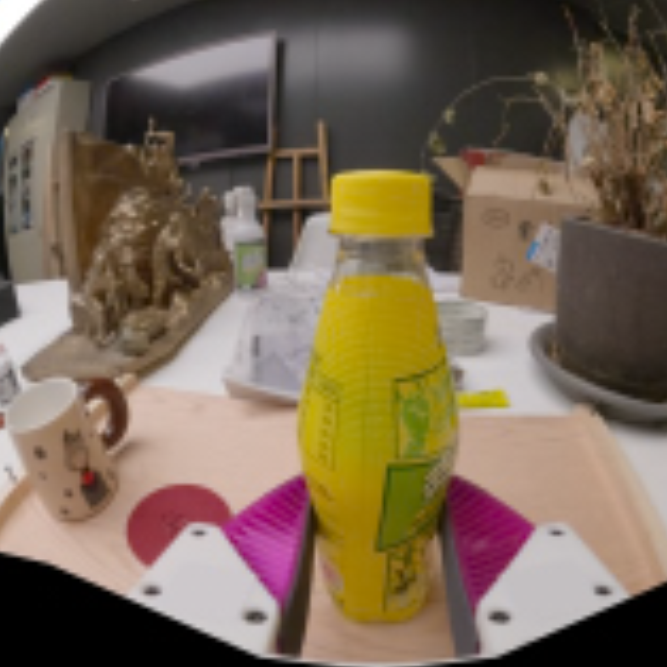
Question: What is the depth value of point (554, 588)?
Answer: 2.5 inches

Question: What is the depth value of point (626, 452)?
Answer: 10.5 inches

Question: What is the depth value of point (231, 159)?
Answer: 90.0 inches

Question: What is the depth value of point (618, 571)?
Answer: 6.1 inches

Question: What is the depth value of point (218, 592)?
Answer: 2.9 inches

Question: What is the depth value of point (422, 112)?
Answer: 79.9 inches

